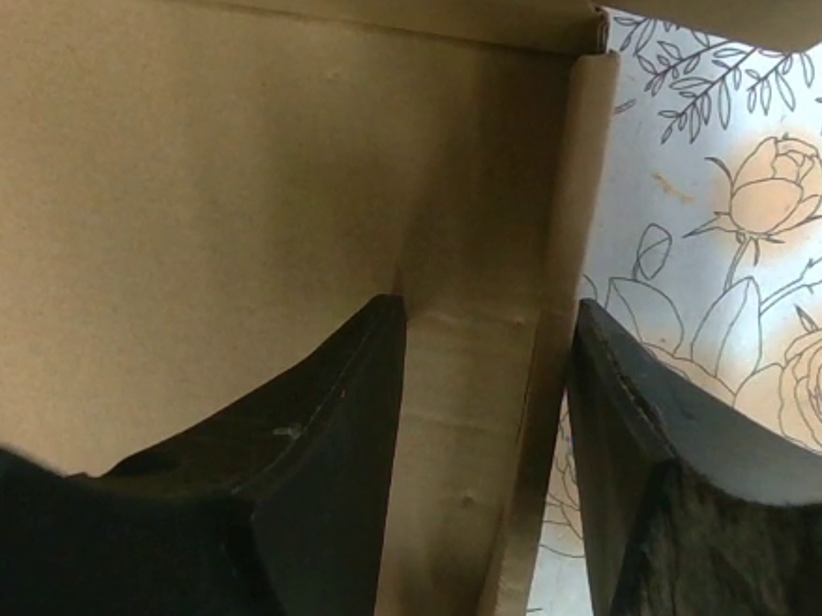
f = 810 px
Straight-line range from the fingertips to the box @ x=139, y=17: 8.6 cm.
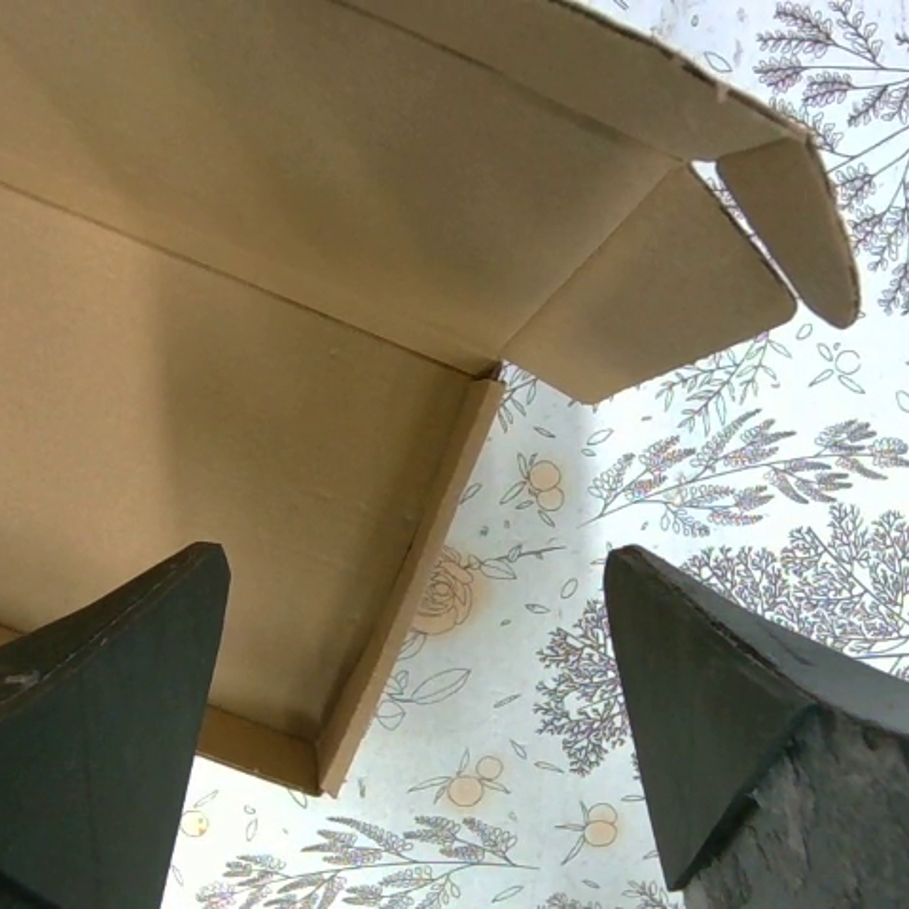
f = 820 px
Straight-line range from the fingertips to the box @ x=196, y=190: 10.4 cm.
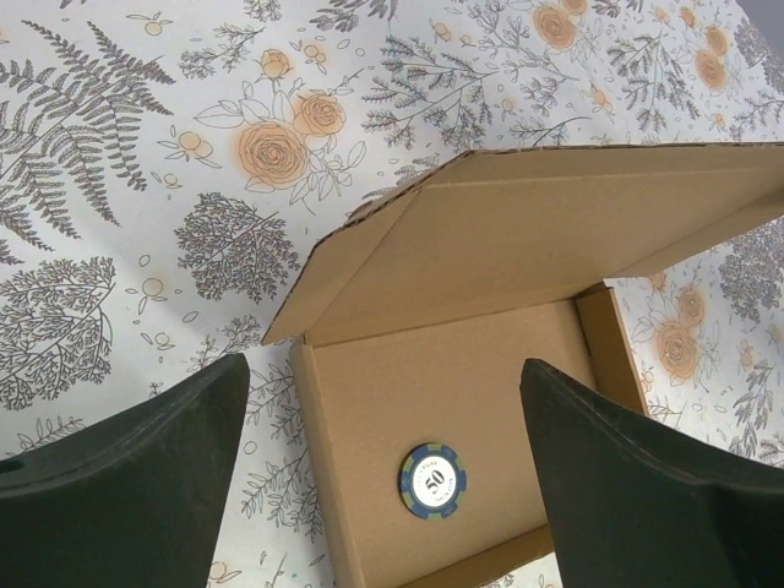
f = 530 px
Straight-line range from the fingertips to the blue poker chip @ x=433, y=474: 15.9 cm.
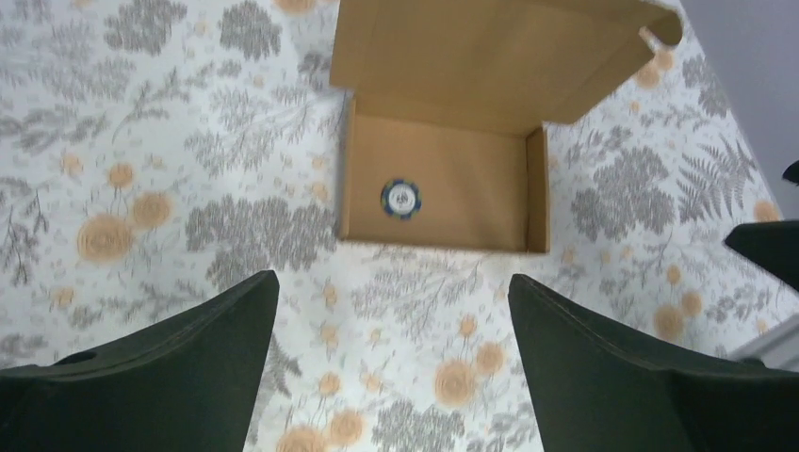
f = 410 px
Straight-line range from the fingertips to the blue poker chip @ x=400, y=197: 25.1 cm.
